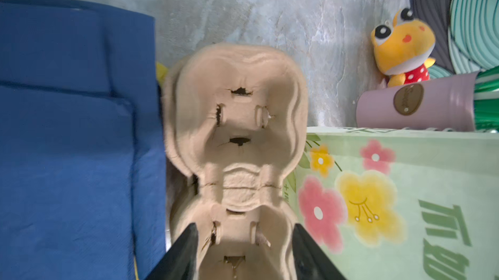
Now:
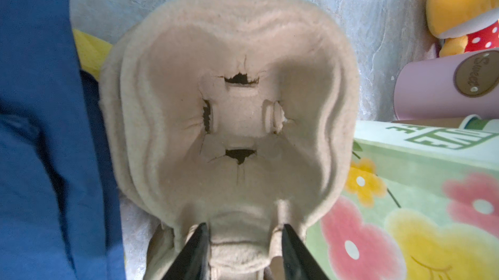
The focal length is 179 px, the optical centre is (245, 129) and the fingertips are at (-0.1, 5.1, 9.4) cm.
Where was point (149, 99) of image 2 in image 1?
[192, 96]
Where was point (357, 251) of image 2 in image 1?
[321, 212]
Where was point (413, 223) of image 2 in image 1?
[348, 178]
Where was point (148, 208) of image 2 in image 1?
[184, 165]
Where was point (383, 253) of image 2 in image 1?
[335, 206]
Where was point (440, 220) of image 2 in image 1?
[360, 171]
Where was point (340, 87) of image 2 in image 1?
[298, 93]
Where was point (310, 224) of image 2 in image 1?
[284, 175]
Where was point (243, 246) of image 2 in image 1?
[243, 190]
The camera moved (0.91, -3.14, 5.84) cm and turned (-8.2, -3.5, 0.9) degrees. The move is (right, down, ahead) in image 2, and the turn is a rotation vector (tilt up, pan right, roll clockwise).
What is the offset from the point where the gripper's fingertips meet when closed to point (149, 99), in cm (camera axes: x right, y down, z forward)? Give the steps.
In image 1: (192, 96)
Lens distortion: small
With the camera's turn undone = (192, 96) rotated by (8.2, 3.5, -0.9) degrees = (201, 70)
Disparity in x = 201 - 149 = 52 px
Pixels from centre = 201 - 245 = -44 px
Depth = (focal length * move right - pixels from centre * move ahead) / disparity = (179 * 0.91 - (-44) * 5.84) / 52 = (162.89 - (-256.96)) / 52 = 419.85 / 52 = 8.1 cm
Right of the camera = (x - centre x) * depth / focal length = (149 - 245) * 8.1 / 179 = -4.3 cm
Down from the camera = (y - centre y) * depth / focal length = (99 - 129) * 8.1 / 179 = -1.4 cm
Offset = (right, down, depth) - fingertips = (-4.3, -1.4, 8.1) - (-0.1, 5.1, 9.4) = (-4.2, -6.5, -1.3) cm
Between the fingers? no
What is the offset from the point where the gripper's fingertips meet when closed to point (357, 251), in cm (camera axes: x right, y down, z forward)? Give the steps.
In image 1: (321, 212)
Lens distortion: small
With the camera's turn undone = (321, 212) rotated by (8.2, 3.5, -0.9) degrees = (331, 183)
Disparity in y = 183 - 251 = -68 px
Pixels from centre = 183 - 129 = 54 px
Depth = (focal length * move down - pixels from centre * move ahead) / disparity = (179 * (-3.14) - 54 * 5.84) / (-68) = (-562.06 - 315.36) / (-68) = -877.42 / (-68) = 12.9 cm
Right of the camera: about 8.1 cm
Down from the camera: about 8.2 cm
Offset = (right, down, depth) - fingertips = (8.1, 8.2, 12.9) - (-0.1, 5.1, 9.4) = (8.2, 3.1, 3.5) cm
Between the fingers? no
